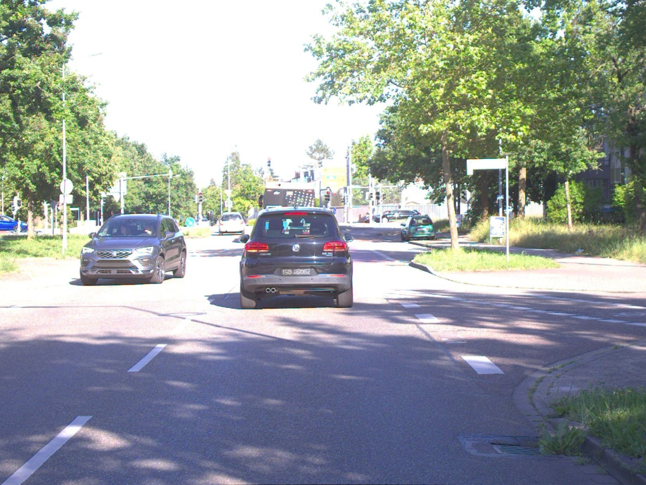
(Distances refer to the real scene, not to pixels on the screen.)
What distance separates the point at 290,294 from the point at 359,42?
19.9 metres

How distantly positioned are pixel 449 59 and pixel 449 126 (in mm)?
1908

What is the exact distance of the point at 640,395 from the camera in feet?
35.8

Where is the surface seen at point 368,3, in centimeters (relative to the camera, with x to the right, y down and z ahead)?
(138, -727, 4245)

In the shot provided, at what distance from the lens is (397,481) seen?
8.25 metres

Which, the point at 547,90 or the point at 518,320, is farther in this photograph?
the point at 547,90

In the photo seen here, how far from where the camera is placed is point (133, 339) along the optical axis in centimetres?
1745

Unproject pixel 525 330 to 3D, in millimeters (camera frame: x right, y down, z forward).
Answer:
(2682, 1151, 18368)

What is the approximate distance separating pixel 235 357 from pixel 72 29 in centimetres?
3303

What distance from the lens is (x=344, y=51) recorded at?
40.9 m

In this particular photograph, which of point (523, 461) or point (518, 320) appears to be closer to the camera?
point (523, 461)

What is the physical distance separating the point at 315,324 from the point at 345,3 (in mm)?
24546

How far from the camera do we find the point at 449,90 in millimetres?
38818

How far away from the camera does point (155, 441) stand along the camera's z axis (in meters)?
9.58

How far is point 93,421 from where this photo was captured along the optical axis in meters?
10.4

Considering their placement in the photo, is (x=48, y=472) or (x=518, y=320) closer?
(x=48, y=472)

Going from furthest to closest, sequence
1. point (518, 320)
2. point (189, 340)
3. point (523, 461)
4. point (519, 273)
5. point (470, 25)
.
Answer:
point (470, 25) > point (519, 273) > point (518, 320) > point (189, 340) > point (523, 461)

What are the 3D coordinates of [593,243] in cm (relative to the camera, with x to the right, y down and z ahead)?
(909, 4, 4643)

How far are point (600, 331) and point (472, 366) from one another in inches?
167

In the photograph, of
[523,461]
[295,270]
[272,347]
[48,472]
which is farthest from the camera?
[295,270]

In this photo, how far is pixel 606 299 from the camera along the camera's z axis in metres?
24.5

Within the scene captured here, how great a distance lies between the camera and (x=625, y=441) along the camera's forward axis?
8702 mm

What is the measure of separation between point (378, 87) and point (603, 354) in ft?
81.3
